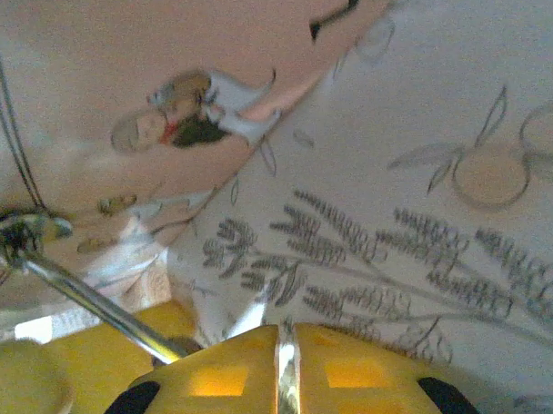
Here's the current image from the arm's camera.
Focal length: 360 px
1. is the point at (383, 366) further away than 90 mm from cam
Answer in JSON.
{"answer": false}
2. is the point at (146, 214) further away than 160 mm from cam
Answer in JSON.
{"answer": false}
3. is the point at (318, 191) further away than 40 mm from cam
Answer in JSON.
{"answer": true}
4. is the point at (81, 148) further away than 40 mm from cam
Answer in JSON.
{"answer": true}
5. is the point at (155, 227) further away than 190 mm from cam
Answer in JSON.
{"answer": false}
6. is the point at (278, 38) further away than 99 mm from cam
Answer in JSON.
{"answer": false}
